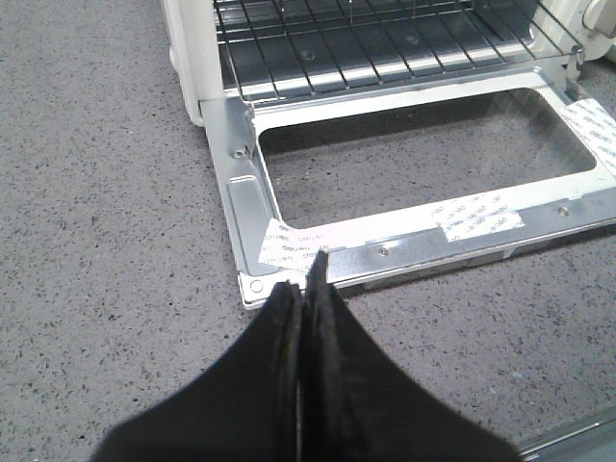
**What's the distance from my viewpoint to pixel (x=269, y=347)?**
8.5 cm

**What depth does the camera see pixel (x=303, y=319) at?**
11.6 cm

**Looking at this photo, what's the depth of pixel (x=90, y=107)?**
39.4 cm

**How far does the camera sit from pixel (x=463, y=71)?**
37.4 cm

**how much further back is pixel (x=172, y=390) compared to pixel (x=114, y=435)**
19.7 cm

**How far would I have to move to get from pixel (x=114, y=435) to pixel (x=269, y=347) in a straight line?**
3.4 cm

**If I drew a straight line from pixel (x=90, y=107) to pixel (x=172, y=390), how long would it be?**
25.5 cm

